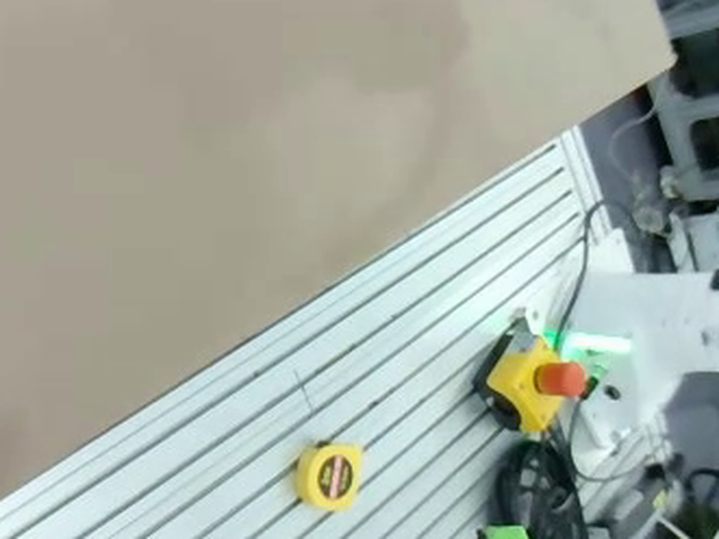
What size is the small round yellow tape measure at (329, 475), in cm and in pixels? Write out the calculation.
Physical span ≈ 5.8 cm
Endpoints: (329, 444), (329, 509)
Apparent span = 509 − 444 = 65 px
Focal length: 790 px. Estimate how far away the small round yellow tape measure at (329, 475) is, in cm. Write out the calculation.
Depth = focal length × physical span / apparent span = 790 × 5.8 / 65 = 70.5 cm
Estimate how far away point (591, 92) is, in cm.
71.7
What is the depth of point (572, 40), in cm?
70.3
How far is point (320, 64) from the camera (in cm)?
53.1
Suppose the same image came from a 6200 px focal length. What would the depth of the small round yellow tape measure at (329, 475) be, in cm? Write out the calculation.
Depth = focal length × physical span / apparent span = 6200 × 5.8 / 65 = 553.2 cm
